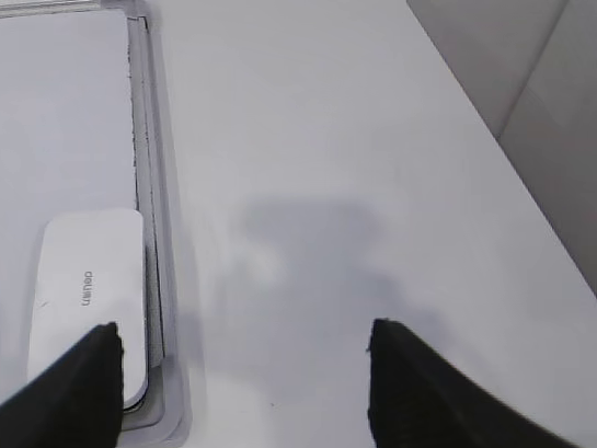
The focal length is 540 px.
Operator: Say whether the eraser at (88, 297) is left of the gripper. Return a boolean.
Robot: True
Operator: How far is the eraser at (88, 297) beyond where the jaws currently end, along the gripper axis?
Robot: Around 6.4 inches forward.
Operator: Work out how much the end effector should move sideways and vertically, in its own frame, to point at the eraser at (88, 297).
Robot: It's 3.3 inches left and 3.1 inches down in the gripper's frame.
